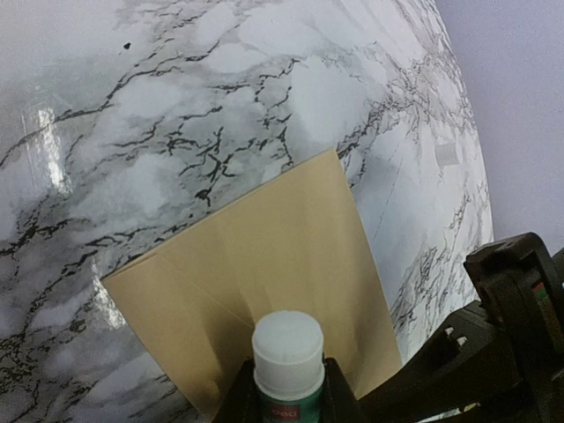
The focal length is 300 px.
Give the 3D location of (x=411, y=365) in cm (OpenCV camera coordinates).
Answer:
(6.0, 7.1, 12.3)

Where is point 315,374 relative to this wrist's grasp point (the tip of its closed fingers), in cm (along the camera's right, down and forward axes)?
(0.6, -1.4, -2.6)

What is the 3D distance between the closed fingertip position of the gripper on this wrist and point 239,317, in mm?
26

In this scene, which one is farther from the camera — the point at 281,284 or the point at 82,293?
the point at 281,284

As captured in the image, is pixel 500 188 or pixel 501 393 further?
pixel 500 188

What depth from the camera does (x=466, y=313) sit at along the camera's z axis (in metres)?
0.116

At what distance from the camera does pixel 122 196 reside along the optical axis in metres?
0.073

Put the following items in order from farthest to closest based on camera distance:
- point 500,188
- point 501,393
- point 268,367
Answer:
point 500,188
point 501,393
point 268,367

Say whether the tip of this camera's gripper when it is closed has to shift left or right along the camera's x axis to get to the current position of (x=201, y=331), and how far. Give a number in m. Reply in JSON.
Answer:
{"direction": "left", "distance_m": 0.028}

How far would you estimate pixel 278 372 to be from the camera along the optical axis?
0.063 m

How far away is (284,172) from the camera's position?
0.114 meters

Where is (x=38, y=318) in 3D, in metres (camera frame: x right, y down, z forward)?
(-0.064, 0.026, 0.055)

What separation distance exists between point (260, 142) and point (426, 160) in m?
0.163

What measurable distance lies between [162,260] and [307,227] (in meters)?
0.060

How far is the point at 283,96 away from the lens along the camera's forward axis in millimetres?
116

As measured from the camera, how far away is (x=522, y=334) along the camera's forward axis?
75mm

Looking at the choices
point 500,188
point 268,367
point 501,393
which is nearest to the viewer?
point 268,367

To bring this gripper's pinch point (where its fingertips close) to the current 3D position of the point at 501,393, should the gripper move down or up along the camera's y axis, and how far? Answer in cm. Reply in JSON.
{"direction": "down", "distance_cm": 1.9}

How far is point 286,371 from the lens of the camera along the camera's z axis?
0.205 feet

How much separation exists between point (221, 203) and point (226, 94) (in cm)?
3.9

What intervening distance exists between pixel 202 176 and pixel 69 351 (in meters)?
0.066

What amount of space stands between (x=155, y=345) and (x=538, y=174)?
576 mm

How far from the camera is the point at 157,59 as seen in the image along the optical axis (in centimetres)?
8.0

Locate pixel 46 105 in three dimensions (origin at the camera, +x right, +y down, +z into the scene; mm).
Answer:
(-65, -30, 58)

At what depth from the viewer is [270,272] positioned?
4.17 inches

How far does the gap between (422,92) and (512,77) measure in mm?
316

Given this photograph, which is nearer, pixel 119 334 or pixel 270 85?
pixel 119 334
